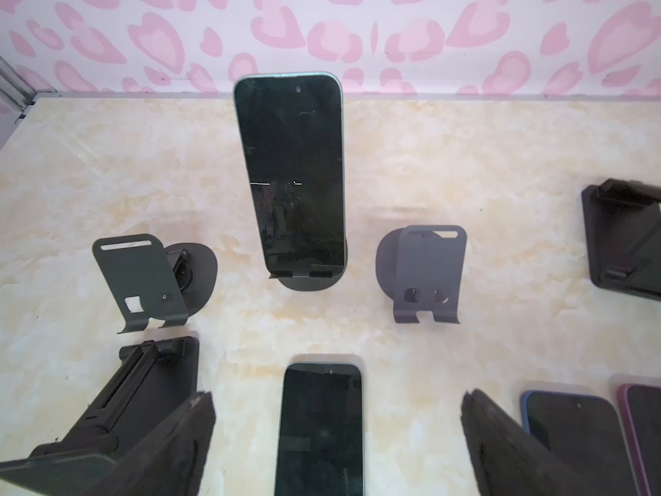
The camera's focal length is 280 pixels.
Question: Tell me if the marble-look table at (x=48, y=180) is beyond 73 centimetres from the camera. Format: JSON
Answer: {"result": false}

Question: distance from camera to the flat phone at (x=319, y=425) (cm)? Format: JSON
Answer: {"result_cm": 23.4}

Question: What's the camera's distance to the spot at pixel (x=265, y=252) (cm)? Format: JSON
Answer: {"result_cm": 24.0}

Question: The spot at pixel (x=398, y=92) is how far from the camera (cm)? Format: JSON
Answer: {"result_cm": 42.2}

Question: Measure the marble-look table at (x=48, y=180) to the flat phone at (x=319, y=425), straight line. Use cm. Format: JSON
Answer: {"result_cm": 46.0}

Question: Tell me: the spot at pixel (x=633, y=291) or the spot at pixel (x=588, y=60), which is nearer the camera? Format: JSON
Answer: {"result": "spot at pixel (x=633, y=291)"}

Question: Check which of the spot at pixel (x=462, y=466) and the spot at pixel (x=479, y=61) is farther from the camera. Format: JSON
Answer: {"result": "spot at pixel (x=479, y=61)"}

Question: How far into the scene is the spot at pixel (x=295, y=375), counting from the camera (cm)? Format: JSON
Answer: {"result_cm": 25.0}

